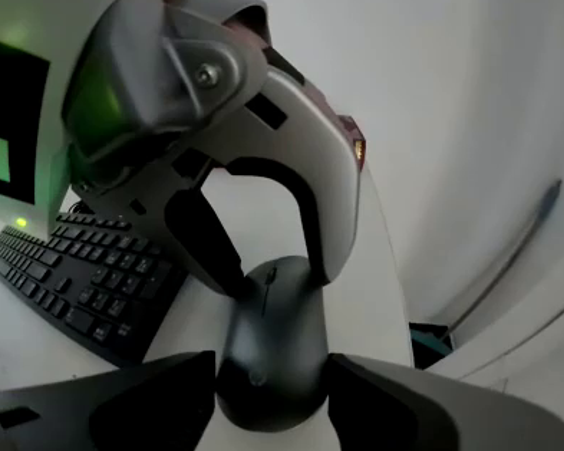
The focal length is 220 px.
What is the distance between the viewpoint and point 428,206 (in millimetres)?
476

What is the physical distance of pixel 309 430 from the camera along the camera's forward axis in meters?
0.09

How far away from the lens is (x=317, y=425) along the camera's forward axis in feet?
0.30

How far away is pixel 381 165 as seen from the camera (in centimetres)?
45.0

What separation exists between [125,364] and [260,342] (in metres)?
0.10

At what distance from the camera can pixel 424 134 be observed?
1.281 feet

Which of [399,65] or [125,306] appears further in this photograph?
[399,65]

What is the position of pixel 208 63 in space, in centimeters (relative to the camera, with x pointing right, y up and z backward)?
(-2.1, 4.8, -5.5)

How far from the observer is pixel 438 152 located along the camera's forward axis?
0.40 m

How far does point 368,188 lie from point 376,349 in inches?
7.79

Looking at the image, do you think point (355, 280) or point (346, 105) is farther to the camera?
point (346, 105)

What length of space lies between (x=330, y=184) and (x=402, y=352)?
11.8 centimetres

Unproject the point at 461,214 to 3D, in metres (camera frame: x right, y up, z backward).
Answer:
(0.451, 0.038, -0.464)

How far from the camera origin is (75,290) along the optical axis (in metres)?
0.13

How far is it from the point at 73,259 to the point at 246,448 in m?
0.21

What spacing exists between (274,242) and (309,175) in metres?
0.10

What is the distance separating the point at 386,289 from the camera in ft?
0.51

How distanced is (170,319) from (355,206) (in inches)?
5.61

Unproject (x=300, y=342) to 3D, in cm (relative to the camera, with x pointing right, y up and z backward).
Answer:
(0.7, -4.0, -6.8)

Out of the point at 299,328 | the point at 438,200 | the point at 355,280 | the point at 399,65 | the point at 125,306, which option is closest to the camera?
the point at 299,328

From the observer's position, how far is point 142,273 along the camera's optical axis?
5.51 inches

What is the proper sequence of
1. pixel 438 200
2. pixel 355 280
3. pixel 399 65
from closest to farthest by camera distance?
1. pixel 355 280
2. pixel 399 65
3. pixel 438 200

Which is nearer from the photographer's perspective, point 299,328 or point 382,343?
point 299,328
